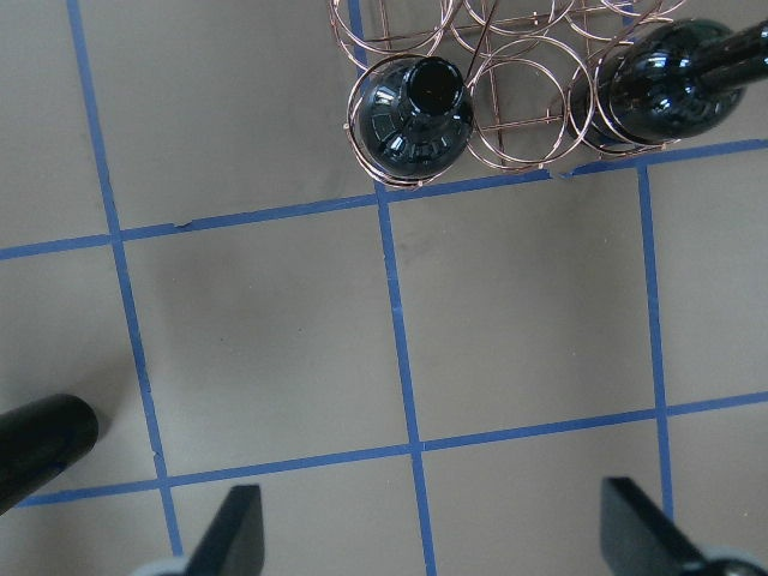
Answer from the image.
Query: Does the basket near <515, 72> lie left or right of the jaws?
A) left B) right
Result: B
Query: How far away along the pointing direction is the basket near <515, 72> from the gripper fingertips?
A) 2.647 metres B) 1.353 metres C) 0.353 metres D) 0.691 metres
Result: C
